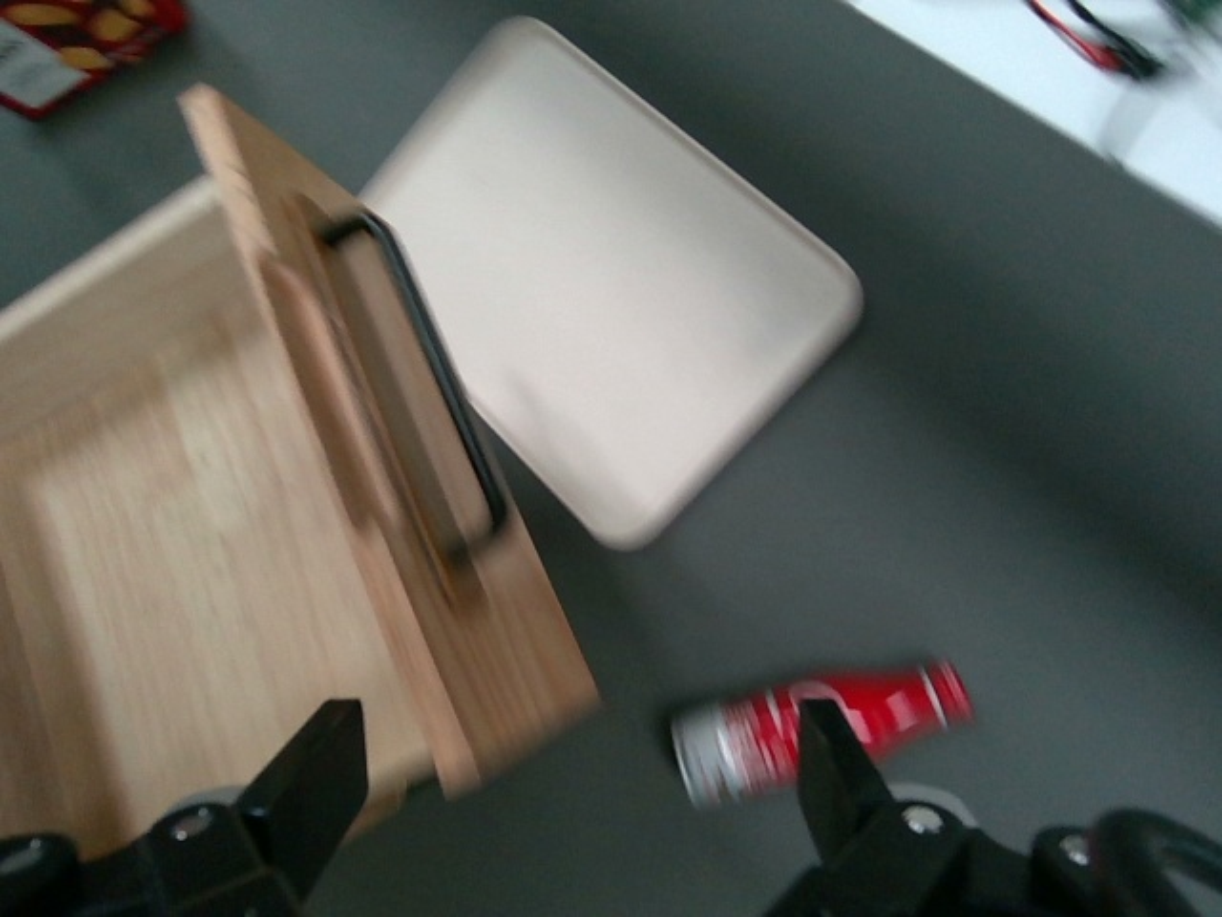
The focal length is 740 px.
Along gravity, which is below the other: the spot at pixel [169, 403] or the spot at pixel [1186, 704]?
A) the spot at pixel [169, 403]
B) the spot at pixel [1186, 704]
B
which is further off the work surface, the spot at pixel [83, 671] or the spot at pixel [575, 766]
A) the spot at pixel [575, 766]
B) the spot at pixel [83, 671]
B
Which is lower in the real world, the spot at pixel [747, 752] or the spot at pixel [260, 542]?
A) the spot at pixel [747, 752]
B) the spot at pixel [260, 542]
A
